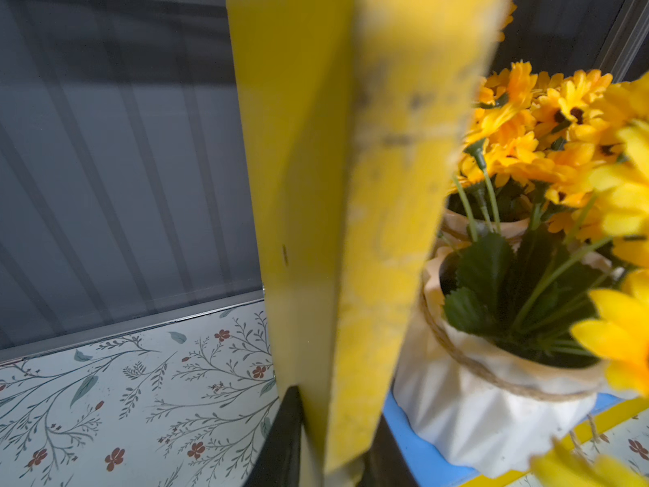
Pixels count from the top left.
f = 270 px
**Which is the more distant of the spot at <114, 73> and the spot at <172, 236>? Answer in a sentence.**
Ranking the spot at <114, 73> and the spot at <172, 236> by depth, the farther comes out as the spot at <172, 236>.

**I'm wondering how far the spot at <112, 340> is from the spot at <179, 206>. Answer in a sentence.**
The 3D distance between the spot at <179, 206> and the spot at <112, 340> comes to 7.2 inches.

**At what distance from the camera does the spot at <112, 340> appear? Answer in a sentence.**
The range from the camera to the spot at <112, 340> is 13.9 inches.

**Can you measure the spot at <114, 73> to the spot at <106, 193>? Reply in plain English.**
Straight-line distance, the spot at <114, 73> to the spot at <106, 193>: 4.7 inches.

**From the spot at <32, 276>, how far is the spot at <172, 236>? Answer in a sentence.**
As the crow flies, the spot at <32, 276> to the spot at <172, 236> is 6.2 inches.

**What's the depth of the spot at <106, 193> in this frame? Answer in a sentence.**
The distance between the lens and the spot at <106, 193> is 12.2 inches.

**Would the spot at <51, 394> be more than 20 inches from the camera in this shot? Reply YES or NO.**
NO.

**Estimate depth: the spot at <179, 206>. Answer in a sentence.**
The range from the camera to the spot at <179, 206> is 13.5 inches.

